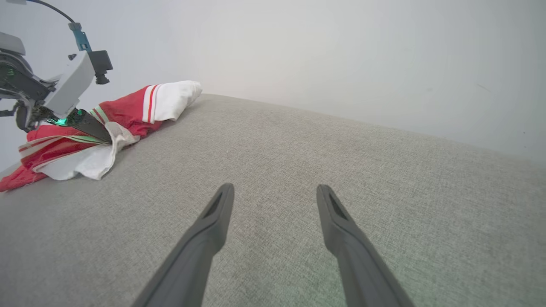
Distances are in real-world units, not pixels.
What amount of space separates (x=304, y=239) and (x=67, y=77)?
0.332m

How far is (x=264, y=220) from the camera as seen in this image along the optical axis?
17.1cm

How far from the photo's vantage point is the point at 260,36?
53.7 centimetres

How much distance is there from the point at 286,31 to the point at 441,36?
0.307 metres

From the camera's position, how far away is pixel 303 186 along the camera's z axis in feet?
0.648

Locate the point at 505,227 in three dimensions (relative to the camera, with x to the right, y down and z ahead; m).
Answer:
(0.168, 0.054, 0.141)

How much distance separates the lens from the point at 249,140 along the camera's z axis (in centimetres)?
28.1

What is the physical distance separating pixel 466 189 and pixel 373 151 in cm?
8.6

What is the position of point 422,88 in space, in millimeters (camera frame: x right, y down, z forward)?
(286, -121, 394)

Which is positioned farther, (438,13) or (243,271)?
(438,13)

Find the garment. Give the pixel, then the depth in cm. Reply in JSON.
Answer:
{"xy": [128, 111], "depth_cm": 32.4}

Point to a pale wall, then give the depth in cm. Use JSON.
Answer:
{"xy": [341, 51], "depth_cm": 45.0}

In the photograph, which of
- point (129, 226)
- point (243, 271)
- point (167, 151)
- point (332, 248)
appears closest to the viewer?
point (332, 248)

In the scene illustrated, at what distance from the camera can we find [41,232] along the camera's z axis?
0.200 metres

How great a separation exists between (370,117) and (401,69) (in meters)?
0.114

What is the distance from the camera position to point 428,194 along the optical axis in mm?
175

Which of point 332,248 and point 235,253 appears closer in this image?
point 332,248

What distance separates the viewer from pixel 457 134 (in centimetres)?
39.2

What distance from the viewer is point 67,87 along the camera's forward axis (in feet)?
0.829
